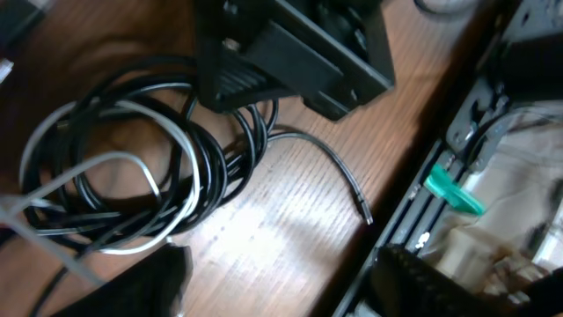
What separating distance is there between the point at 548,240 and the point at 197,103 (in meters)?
2.56

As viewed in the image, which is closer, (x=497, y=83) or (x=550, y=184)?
(x=497, y=83)

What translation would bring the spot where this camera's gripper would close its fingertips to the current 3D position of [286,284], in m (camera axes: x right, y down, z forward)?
(0.004, 0.073, 0.146)

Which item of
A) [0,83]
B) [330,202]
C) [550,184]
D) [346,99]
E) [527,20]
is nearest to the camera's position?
[346,99]

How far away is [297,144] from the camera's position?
0.759 ft

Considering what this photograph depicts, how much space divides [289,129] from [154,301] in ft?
0.54

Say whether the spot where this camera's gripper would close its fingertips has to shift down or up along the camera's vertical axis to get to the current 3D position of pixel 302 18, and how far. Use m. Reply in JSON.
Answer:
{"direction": "up", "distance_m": 0.073}

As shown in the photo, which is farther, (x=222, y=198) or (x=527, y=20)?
(x=527, y=20)

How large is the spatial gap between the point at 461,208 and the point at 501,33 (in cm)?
17.0

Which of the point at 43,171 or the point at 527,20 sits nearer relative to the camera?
the point at 43,171

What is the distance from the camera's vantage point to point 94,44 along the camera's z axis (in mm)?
170

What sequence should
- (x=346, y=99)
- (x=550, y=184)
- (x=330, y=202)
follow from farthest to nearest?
(x=550, y=184) → (x=330, y=202) → (x=346, y=99)

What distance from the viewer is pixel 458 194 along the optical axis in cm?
25.8

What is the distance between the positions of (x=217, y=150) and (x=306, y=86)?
0.11 m

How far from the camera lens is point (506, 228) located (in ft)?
5.67

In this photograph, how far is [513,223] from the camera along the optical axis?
1749mm

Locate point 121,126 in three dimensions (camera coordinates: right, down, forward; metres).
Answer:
(-0.103, -0.021, 0.181)

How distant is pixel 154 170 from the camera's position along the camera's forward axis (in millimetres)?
191

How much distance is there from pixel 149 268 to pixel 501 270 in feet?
5.64

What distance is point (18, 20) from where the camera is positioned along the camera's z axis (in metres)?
0.15

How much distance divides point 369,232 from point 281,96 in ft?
0.59

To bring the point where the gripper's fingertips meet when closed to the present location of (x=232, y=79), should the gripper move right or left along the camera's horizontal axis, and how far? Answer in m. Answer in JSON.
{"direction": "left", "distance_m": 0.024}

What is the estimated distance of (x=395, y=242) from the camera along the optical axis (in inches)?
10.12

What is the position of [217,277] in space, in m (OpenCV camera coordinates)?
(-0.050, 0.091, 0.217)

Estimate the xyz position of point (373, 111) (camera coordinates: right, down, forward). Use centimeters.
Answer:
(8.1, -4.3, 25.7)

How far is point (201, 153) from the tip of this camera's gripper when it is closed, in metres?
0.11

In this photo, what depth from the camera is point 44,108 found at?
16.4cm
